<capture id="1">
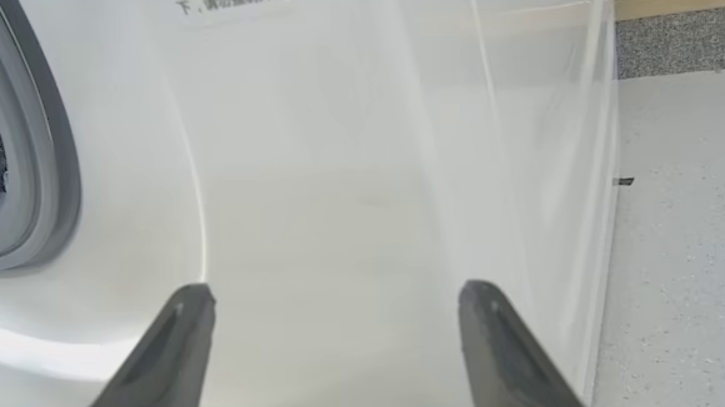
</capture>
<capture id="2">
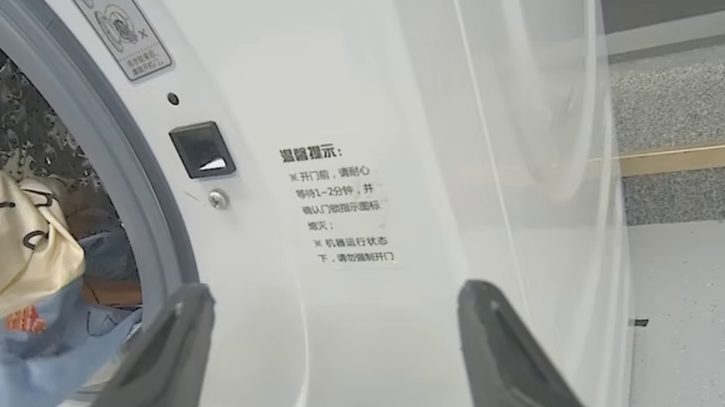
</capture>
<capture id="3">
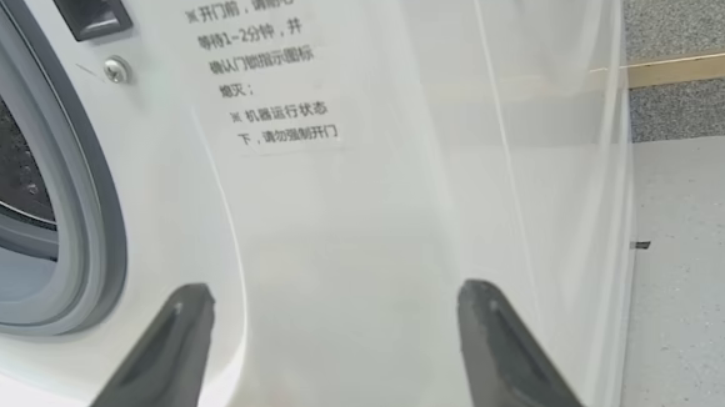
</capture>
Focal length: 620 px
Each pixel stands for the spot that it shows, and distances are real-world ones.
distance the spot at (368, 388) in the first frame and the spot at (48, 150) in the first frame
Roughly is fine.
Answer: 16 cm
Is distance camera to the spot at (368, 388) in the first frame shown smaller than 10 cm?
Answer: No
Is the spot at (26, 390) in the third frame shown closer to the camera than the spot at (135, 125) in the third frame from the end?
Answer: No
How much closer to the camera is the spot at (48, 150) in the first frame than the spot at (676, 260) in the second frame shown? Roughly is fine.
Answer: 56 cm
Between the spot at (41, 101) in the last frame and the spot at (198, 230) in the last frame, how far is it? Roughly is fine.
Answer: 7 cm
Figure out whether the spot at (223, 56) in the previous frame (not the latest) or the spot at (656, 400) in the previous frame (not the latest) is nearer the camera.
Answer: The spot at (223, 56) in the previous frame (not the latest)
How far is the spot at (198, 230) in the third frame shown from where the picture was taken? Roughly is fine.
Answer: 23 cm
